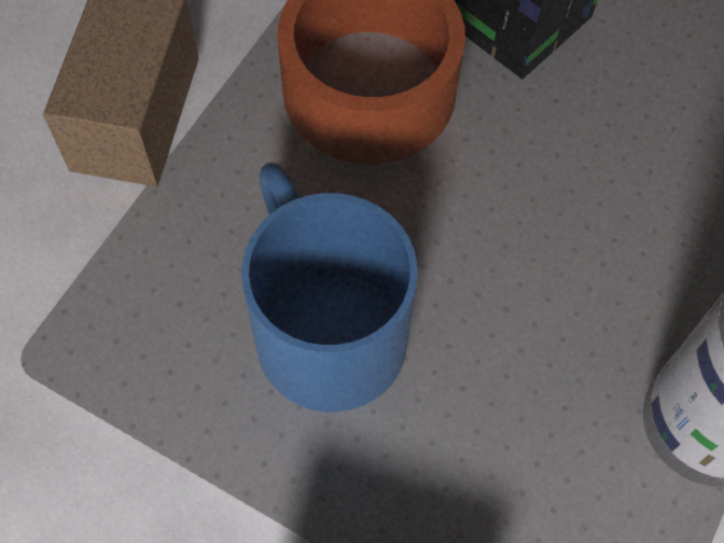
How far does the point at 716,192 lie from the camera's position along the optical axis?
527mm

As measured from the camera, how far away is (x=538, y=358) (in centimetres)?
48.8

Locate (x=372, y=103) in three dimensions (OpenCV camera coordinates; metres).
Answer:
(0.005, -0.079, 0.490)

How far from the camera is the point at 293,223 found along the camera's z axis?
0.445 meters

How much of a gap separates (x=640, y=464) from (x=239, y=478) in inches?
7.07

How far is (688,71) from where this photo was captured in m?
0.559

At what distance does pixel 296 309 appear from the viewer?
19.37 inches

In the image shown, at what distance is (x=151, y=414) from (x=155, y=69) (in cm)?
16.1

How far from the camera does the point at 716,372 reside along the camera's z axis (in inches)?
15.16

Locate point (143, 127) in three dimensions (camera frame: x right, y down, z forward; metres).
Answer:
(-0.101, -0.067, 0.483)

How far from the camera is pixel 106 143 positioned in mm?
493

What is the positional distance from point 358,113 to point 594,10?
6.48 inches

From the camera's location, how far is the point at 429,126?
51.9cm

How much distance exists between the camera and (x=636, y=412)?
18.78 inches

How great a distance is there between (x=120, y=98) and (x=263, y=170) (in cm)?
8.1

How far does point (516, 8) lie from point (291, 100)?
0.121 m

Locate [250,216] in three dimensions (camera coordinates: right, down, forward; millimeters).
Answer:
(-56, -28, 518)
